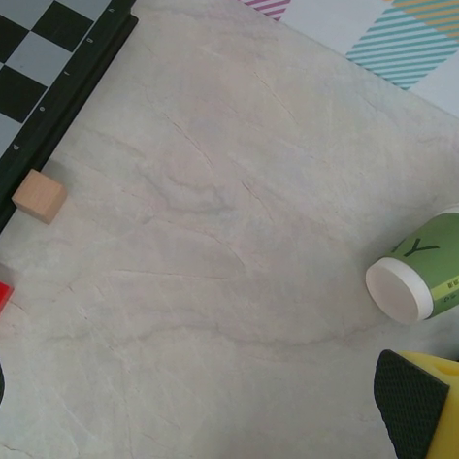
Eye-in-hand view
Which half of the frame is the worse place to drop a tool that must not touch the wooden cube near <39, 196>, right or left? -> Left
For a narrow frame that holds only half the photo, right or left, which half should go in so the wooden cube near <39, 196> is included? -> Left
